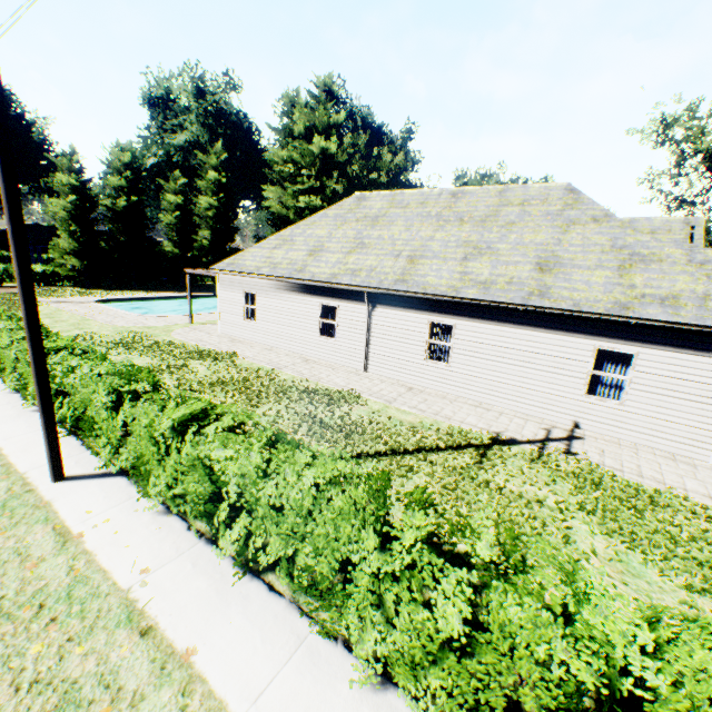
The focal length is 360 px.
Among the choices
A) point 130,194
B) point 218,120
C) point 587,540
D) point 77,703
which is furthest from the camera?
point 218,120

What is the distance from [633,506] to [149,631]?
8412mm

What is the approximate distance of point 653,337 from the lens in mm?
9266

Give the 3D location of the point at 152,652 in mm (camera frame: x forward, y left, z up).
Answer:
(3879, 2212, -3230)

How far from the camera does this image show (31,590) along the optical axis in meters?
4.46

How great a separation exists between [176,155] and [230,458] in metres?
52.8

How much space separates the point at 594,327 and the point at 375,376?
291 inches

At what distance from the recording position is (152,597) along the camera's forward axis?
14.7 ft

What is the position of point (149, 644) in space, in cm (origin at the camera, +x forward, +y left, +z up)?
(395, 229, -320)

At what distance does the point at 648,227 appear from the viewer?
19.8 metres

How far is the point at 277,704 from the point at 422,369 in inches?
417

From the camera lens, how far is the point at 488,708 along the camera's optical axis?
3.69 metres

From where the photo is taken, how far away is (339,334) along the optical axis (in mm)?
15016

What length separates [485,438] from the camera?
947cm

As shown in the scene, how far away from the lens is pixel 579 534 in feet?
20.6

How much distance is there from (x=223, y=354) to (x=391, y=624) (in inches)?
535

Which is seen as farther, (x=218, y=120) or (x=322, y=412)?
(x=218, y=120)

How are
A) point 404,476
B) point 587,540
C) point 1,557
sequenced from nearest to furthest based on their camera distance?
point 1,557 → point 587,540 → point 404,476

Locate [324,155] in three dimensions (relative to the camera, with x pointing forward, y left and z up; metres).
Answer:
(42.00, 3.74, 23.69)

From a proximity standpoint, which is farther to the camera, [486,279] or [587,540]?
[486,279]

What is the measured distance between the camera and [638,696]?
3373 mm

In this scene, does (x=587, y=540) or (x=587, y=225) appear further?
(x=587, y=225)

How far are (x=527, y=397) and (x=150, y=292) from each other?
3585cm
